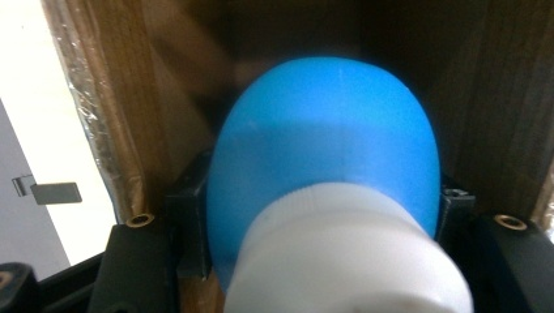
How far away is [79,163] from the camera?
0.26m

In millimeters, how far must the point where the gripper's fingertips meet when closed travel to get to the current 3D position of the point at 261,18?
140

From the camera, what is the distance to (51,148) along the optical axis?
0.26 m

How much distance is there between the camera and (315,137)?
6.6 cm

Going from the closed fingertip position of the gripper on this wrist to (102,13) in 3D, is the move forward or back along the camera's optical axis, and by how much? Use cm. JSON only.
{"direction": "back", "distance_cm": 5.7}

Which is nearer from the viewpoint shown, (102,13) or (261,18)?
(102,13)

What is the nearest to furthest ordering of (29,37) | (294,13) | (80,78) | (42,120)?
(80,78), (294,13), (29,37), (42,120)

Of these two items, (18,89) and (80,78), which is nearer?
(80,78)

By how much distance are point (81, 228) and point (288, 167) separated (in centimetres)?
30.9

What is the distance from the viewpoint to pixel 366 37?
20.1cm

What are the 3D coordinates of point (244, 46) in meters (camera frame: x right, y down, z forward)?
(-0.024, -0.082, 0.210)

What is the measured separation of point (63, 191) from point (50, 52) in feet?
0.42

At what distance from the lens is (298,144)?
0.07m

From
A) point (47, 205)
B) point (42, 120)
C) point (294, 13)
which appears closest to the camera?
point (294, 13)

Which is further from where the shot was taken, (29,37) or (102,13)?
(29,37)

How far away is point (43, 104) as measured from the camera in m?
0.24

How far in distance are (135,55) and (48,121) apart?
0.24 metres

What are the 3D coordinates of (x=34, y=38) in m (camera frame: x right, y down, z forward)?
(-0.193, -0.095, 0.225)

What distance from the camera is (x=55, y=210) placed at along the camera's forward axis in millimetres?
282

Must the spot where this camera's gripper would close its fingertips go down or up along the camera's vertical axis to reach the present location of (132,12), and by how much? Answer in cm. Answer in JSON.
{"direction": "up", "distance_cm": 4.3}

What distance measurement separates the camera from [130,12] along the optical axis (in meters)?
0.07

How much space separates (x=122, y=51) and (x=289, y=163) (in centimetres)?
4.6

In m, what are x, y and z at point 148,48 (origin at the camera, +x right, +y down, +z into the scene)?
(-0.035, -0.029, 0.077)

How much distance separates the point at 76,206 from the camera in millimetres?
279

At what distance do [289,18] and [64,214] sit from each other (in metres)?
0.28

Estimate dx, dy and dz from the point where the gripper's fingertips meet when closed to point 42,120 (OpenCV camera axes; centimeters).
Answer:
(-21.8, -4.0, 13.6)

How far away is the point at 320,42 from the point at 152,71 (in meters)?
0.16
